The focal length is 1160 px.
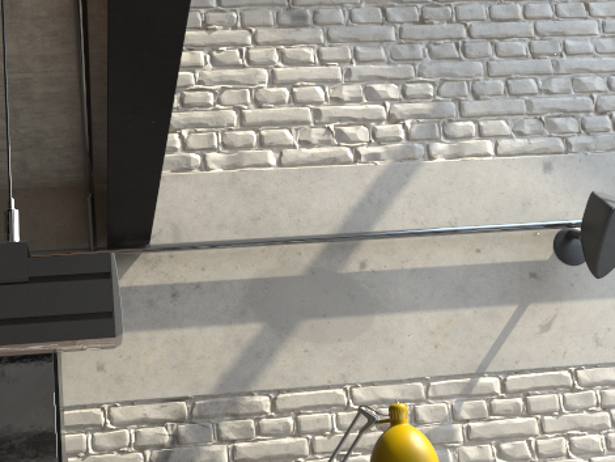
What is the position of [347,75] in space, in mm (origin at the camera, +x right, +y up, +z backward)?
(146, 571, -4244)

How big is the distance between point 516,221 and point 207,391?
128cm

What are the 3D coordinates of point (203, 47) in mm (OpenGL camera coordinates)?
(-377, 663, -4177)

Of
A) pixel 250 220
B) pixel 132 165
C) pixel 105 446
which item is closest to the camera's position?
pixel 132 165

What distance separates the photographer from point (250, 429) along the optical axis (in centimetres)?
389

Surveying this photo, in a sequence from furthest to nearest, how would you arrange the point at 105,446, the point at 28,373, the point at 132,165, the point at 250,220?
the point at 250,220 > the point at 105,446 > the point at 28,373 > the point at 132,165

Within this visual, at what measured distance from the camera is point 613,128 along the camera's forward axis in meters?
4.39

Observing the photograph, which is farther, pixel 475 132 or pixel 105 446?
pixel 475 132

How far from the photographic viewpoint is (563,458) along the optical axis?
13.3 feet

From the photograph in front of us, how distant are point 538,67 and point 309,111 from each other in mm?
903

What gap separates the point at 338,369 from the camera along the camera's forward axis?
13.1 ft

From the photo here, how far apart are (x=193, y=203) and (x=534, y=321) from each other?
128 cm

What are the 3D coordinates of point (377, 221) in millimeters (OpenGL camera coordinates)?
(249, 33, -4133)

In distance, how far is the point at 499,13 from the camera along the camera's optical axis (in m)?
4.40

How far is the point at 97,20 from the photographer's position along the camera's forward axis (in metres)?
2.63

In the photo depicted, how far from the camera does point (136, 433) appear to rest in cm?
383

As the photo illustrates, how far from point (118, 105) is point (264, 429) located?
1670 mm

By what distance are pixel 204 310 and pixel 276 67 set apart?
935mm

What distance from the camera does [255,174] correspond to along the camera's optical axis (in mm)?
4096

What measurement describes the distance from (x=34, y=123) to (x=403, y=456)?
1397 millimetres

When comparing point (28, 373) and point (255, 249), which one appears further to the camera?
point (255, 249)

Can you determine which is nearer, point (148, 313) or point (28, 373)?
point (28, 373)

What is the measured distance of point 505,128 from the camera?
4.30 m
